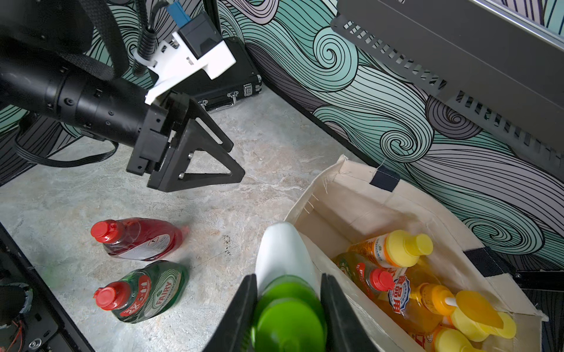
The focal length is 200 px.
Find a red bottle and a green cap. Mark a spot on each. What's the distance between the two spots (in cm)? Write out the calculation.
Red bottle: pixel (138, 238), depth: about 32.0 cm
Green cap: pixel (290, 329), depth: about 6.2 cm
Gap in the image plane: about 24.8 cm
Depth gap = 32.0 - 6.2 = 25.8 cm
Distance = sqrt(gap in the image plane^2 + depth gap^2) = sqrt(24.8^2 + 25.8^2) = 35.8 cm
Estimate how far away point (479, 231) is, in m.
0.555
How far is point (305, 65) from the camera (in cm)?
59.5
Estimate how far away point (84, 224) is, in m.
0.453
